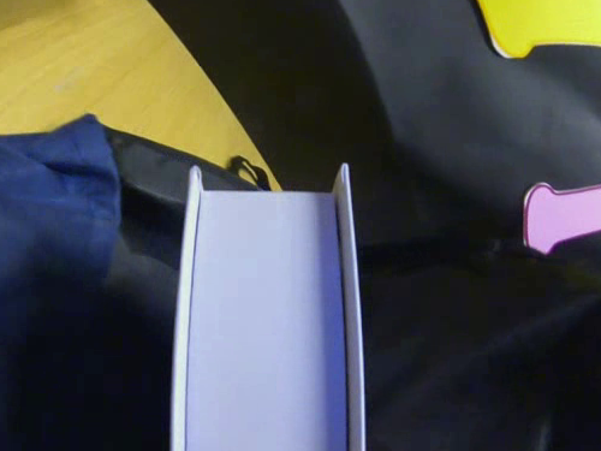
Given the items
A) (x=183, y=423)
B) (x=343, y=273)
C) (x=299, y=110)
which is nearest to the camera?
(x=183, y=423)

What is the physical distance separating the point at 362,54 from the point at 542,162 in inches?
12.08

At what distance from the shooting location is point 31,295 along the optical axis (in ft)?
0.419

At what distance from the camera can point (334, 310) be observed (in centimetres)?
9.4

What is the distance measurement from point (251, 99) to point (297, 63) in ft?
0.256

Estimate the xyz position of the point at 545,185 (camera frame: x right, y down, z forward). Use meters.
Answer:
(0.364, -0.091, 0.488)

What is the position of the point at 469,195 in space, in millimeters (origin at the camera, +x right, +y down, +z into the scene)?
(242, -60, 513)

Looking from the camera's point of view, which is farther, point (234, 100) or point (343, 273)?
point (234, 100)

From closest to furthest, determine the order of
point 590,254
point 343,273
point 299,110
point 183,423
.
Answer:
1. point 183,423
2. point 343,273
3. point 299,110
4. point 590,254

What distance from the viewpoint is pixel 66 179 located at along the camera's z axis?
161mm

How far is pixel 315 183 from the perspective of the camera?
0.531 metres

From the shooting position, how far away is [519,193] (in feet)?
1.646

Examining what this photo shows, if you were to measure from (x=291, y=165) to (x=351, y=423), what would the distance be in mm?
457

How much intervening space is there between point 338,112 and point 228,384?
404 millimetres

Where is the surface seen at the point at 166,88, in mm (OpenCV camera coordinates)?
(-120, -155, 326)

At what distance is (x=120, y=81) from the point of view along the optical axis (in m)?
0.266

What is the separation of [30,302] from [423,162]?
46.7 cm

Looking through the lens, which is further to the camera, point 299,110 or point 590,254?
point 590,254

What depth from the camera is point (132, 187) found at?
199 mm

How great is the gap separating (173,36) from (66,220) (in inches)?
12.58

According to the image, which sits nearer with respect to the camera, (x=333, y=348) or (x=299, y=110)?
(x=333, y=348)

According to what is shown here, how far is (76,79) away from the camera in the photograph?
21.9cm

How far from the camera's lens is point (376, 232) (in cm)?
58.8
